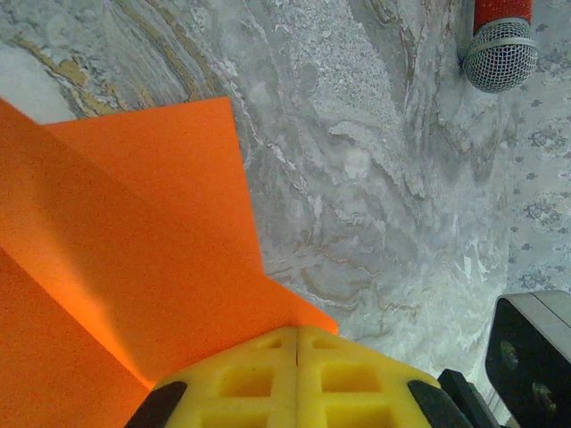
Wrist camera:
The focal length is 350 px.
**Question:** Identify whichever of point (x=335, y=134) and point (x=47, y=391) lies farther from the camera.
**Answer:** point (x=335, y=134)

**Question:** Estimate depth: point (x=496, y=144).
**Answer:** approximately 0.404 m

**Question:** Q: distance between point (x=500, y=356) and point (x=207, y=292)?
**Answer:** approximately 0.117 m

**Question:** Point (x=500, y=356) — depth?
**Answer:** approximately 0.130 m

